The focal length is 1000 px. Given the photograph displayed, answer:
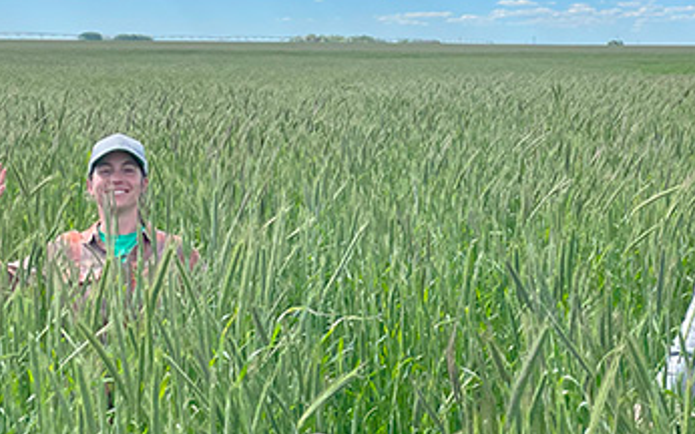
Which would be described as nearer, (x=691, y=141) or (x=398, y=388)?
(x=398, y=388)

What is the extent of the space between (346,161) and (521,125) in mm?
4307

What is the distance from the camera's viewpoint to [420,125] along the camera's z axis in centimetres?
806

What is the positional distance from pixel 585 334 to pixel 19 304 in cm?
124

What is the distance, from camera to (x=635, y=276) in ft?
11.3

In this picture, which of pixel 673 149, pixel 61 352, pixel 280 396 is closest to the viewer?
pixel 280 396

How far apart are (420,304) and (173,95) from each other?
971cm

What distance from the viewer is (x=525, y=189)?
318 cm

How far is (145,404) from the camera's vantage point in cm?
154

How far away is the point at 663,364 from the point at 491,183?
2263 millimetres

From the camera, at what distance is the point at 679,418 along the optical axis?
1401mm

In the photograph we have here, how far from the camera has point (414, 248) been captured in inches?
116

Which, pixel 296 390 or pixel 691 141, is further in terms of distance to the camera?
pixel 691 141

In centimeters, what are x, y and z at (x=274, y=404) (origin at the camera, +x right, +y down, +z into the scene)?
(-13, 34, 184)

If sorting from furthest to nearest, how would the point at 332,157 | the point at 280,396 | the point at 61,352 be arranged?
the point at 332,157 > the point at 61,352 > the point at 280,396

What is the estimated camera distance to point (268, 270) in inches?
80.2

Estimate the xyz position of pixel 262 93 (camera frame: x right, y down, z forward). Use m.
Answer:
(-1.21, -1.77, 14.36)

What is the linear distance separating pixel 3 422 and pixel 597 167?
3.46 metres

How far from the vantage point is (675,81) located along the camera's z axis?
18816mm

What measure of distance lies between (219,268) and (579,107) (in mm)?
8794

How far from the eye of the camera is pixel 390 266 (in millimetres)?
2719

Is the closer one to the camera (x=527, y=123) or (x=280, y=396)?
(x=280, y=396)

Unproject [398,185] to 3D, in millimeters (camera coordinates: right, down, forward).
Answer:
(221, -132, 4232)
